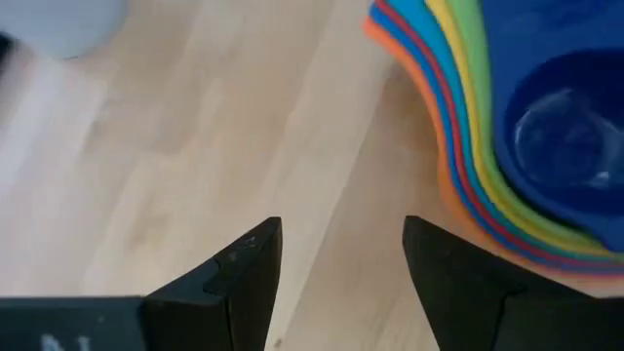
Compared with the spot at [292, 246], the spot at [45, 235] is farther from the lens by 43 millimetres.
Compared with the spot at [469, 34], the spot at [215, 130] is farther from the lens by 94 millimetres.
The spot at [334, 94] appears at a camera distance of 188 millimetres.
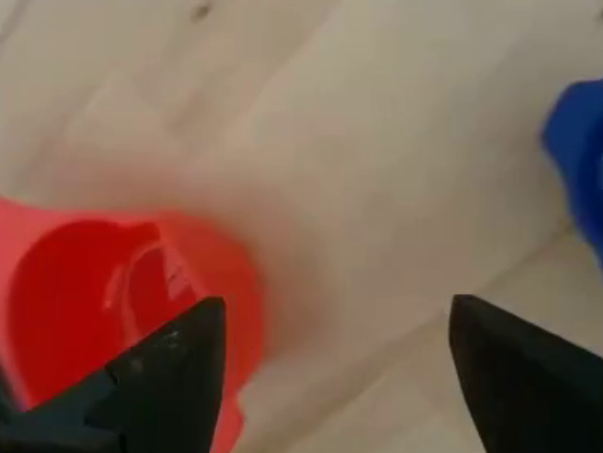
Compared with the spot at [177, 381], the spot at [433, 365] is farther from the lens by 99 millimetres.
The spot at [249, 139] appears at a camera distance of 179 millimetres.
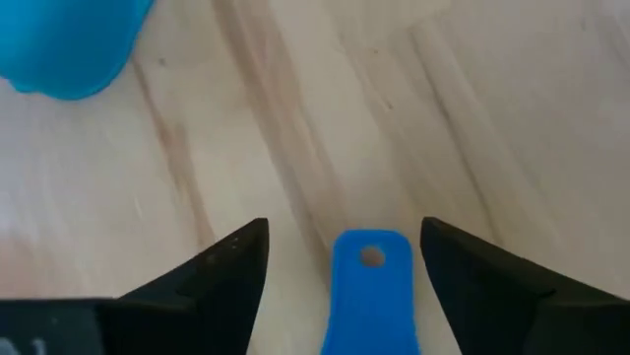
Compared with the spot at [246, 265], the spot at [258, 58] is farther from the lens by 60 millimetres.
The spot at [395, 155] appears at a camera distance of 131 millimetres.
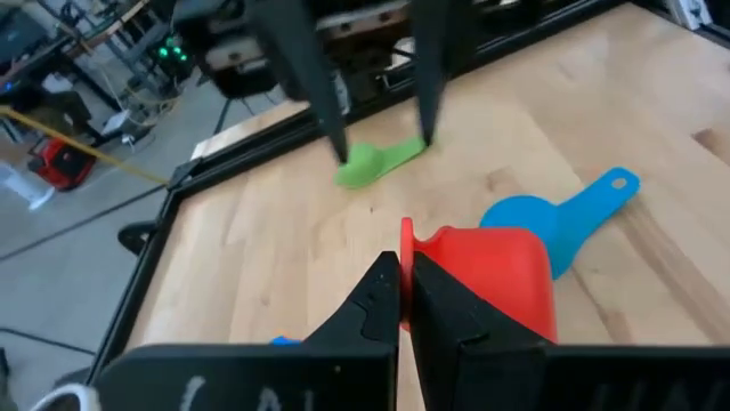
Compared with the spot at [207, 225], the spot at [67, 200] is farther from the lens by 2408 millimetres.
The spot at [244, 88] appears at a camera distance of 209 millimetres.
